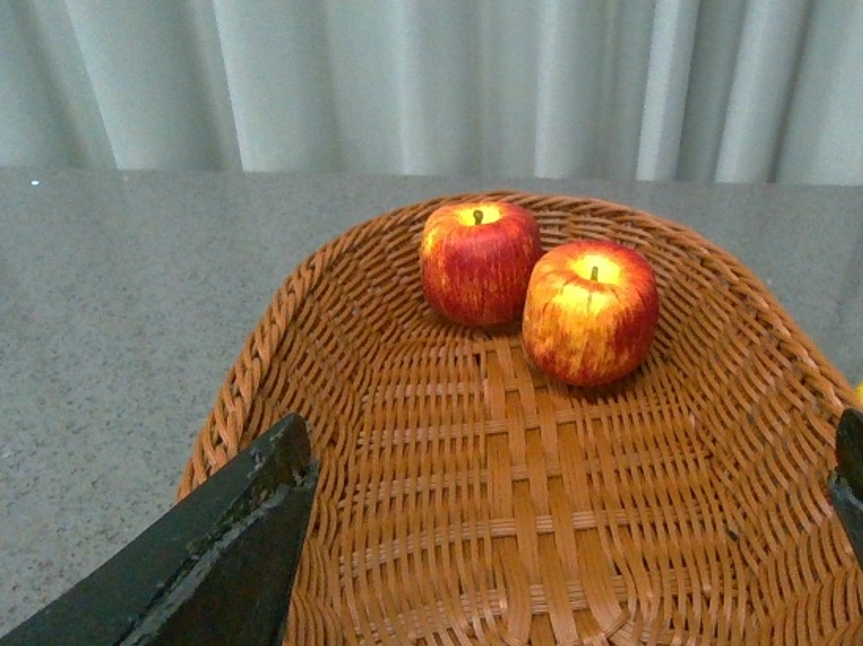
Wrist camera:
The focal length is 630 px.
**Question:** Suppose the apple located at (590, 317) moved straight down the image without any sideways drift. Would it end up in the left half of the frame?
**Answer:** No.

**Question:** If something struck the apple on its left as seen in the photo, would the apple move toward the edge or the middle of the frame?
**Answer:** The edge.

